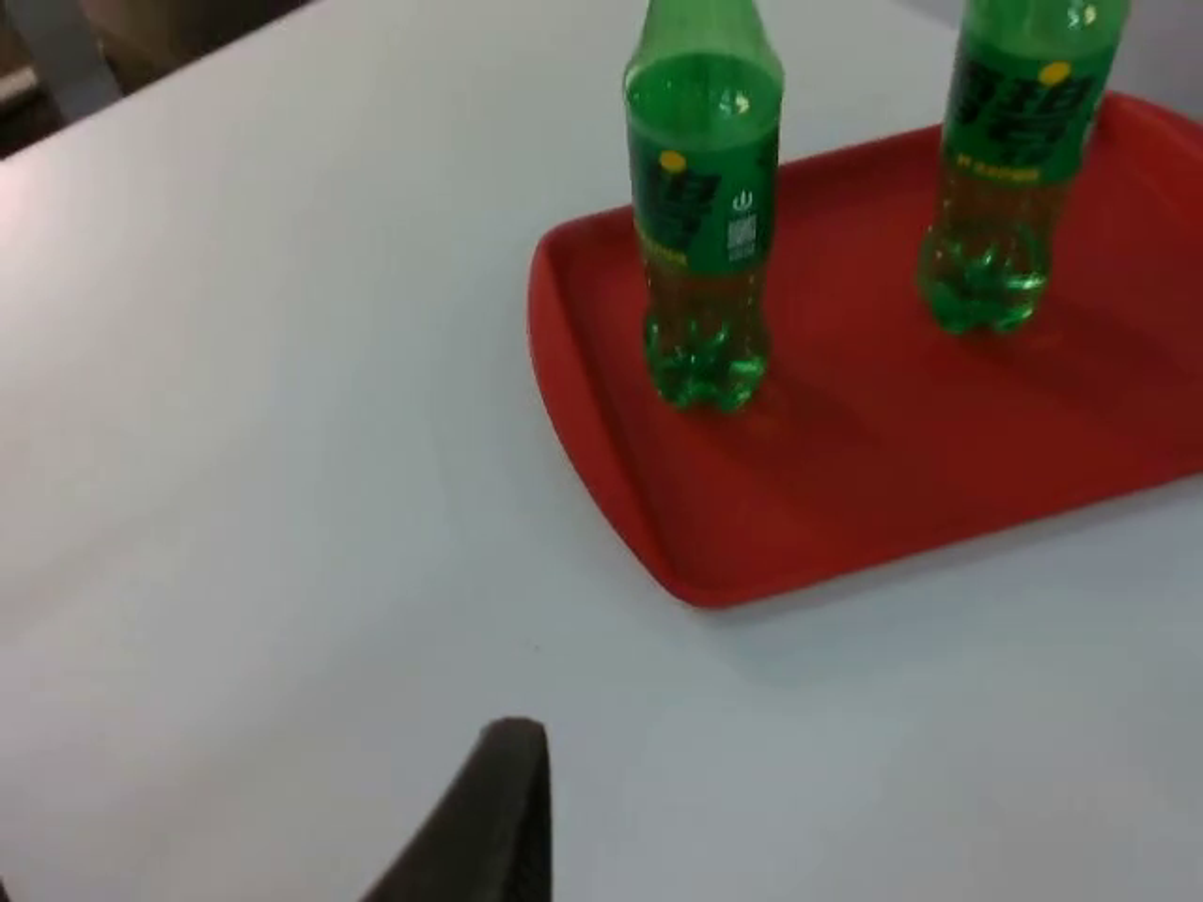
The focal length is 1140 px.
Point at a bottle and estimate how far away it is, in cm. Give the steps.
Location: (1034, 57)
Edge pixels: (943, 147), (1076, 173)
Size in pixels = sqrt((1076 - 943)**2 + (173 - 147)**2) = 136 px
Actual size ~ 5.5 cm
Depth = focal length * actual size / size in pixels = 1140 * 5.5 / 136 = 46.1 cm
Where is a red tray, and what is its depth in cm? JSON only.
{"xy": [895, 436], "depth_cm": 52.9}
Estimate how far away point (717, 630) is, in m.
0.48
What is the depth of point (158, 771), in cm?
46.7
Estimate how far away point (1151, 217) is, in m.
0.60
